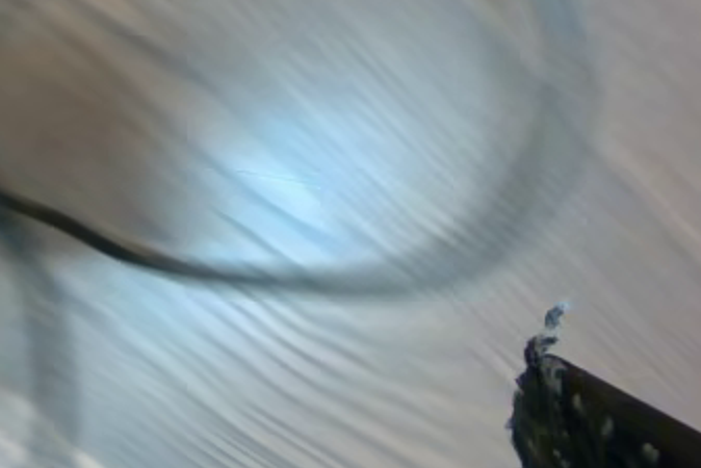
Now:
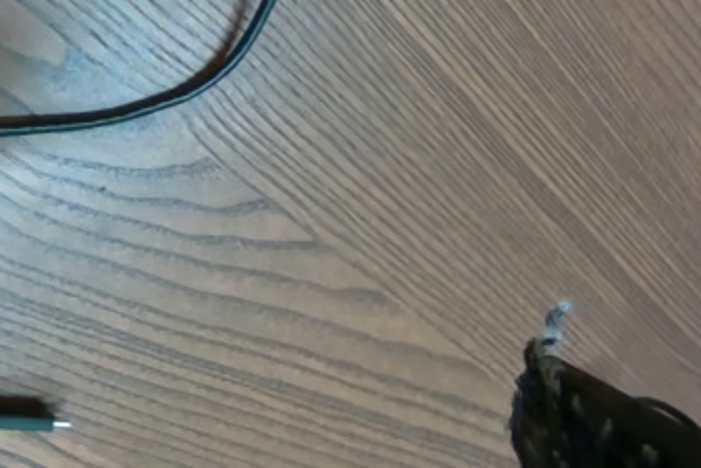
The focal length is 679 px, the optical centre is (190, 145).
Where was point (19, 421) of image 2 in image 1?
out of view
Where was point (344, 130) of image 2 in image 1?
[592, 317]
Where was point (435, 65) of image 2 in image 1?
[700, 259]
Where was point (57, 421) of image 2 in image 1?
out of view
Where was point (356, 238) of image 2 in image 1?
hidden
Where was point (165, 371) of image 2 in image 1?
out of view
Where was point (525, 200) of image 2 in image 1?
out of view
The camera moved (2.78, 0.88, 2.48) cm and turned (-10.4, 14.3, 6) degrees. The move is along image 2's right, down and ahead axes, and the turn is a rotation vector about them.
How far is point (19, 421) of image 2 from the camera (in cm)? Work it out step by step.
Match in image 1: out of view, so can't triangulate
Depth by eye ≈ 24.3 cm
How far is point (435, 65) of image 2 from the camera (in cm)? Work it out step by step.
Match in image 1: (700, 259)
Lens distortion: too large to triangulate
Depth by eye ≈ 28.8 cm
